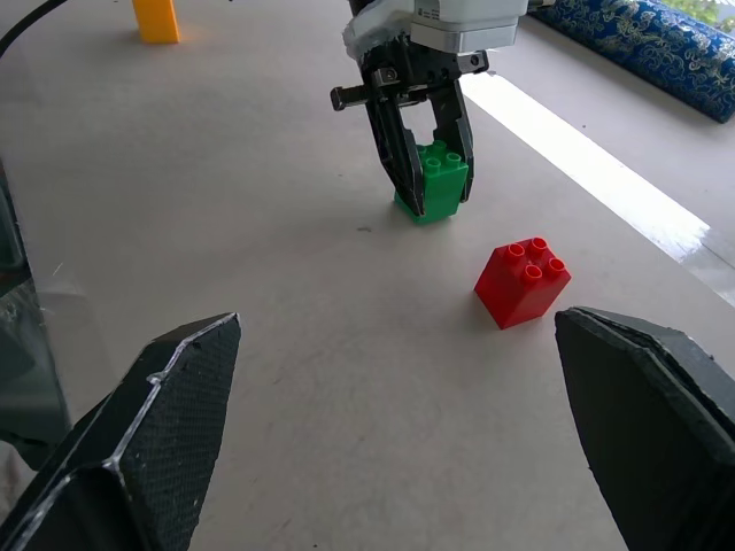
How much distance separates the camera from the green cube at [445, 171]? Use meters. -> Approx. 0.267m
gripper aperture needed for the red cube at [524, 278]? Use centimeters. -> Approx. 4.4cm
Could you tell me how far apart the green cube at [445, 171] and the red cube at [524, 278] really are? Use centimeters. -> Approx. 8.3cm
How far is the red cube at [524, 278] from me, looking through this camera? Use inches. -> Approx. 8.7in
